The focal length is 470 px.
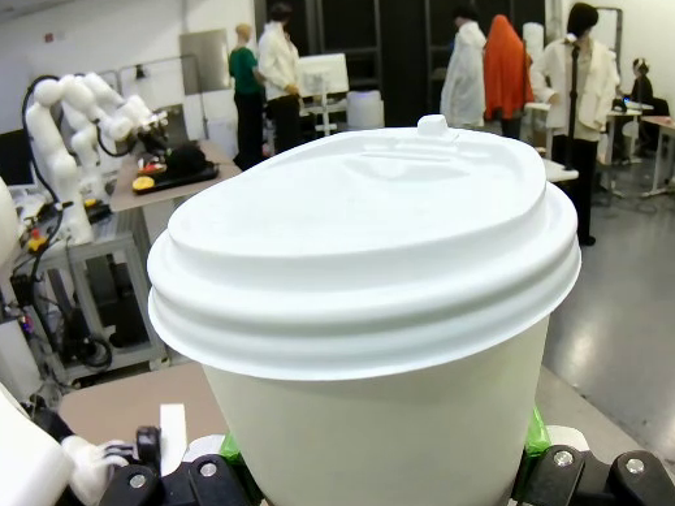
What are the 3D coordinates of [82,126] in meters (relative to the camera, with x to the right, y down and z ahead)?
(-1.438, -0.715, 2.338)

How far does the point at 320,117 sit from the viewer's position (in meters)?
5.085

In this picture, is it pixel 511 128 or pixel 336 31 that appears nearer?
pixel 511 128

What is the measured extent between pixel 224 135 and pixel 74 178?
15.035ft

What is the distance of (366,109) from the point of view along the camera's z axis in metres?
4.284

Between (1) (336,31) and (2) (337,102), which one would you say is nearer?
(2) (337,102)

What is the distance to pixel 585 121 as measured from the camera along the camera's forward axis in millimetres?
2617

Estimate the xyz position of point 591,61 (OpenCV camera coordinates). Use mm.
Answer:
(1538, -1200, 2460)

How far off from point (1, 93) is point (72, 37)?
1138 mm

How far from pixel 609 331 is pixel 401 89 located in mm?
5456

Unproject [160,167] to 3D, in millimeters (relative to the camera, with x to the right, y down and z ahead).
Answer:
(-835, -407, 2109)

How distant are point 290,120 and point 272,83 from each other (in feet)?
1.209

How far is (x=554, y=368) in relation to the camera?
2.011 meters

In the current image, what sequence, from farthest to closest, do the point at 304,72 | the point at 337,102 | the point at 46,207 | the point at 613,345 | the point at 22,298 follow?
1. the point at 337,102
2. the point at 304,72
3. the point at 46,207
4. the point at 613,345
5. the point at 22,298

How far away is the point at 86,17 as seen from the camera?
4881mm

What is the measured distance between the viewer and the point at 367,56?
6441 mm

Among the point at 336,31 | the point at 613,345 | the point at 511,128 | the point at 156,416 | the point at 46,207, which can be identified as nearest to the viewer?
the point at 156,416

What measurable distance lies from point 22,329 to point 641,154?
271.36 inches

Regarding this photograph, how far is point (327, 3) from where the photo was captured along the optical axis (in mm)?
5910

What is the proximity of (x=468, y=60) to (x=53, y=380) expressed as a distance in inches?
132.90

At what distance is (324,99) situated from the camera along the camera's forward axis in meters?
4.950

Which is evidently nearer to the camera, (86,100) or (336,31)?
(86,100)

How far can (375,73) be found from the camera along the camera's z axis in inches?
259.07
